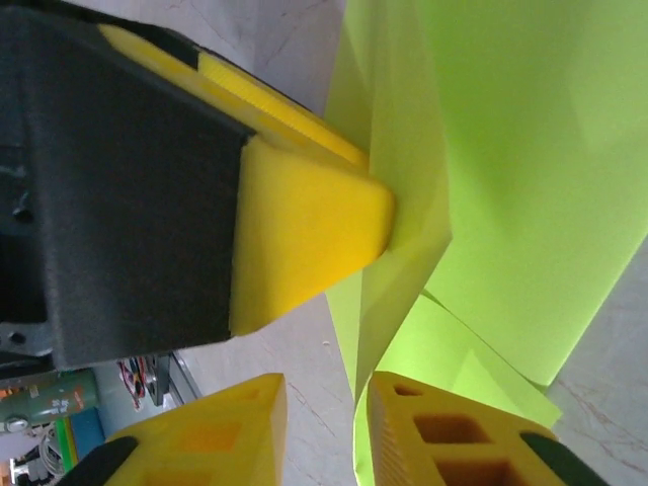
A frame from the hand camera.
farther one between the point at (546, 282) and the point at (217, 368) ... the point at (217, 368)
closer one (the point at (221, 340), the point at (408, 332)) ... the point at (221, 340)
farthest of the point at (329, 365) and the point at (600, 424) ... the point at (329, 365)
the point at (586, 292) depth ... 3.1 in
